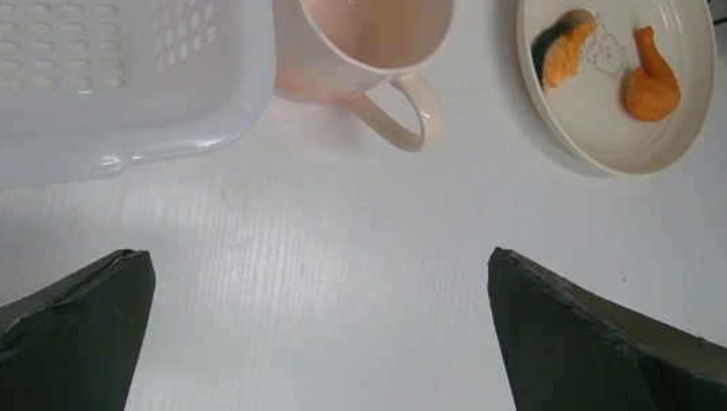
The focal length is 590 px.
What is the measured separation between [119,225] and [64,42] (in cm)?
9.6

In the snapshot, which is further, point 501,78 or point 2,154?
point 501,78

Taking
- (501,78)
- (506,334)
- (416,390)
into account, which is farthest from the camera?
(501,78)

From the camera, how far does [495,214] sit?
1.317 feet

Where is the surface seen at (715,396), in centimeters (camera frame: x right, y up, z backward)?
(3.8, -2.1, -6.6)

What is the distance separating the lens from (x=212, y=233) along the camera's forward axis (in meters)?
0.314

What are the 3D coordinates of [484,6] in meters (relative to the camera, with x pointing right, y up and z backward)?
(0.082, 0.137, -0.403)

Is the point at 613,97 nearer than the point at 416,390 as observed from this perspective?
No

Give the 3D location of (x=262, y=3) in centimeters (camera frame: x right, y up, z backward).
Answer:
(-3.9, 7.8, -22.0)

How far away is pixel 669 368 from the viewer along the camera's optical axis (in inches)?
3.02

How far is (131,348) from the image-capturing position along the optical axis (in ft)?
0.431

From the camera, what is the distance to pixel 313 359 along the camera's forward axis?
1.117ft

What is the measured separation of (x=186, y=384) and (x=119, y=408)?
19.4 cm

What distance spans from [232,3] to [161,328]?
0.172m

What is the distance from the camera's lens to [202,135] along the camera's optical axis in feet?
0.695

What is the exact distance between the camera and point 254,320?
1.064 feet

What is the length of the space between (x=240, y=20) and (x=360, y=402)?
235mm

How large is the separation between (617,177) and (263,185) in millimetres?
278

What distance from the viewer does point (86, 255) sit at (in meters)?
0.285

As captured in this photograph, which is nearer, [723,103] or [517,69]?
[517,69]

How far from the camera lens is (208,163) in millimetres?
314

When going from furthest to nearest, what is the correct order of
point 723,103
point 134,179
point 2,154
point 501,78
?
point 723,103, point 501,78, point 134,179, point 2,154

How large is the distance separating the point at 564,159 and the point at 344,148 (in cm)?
17.5
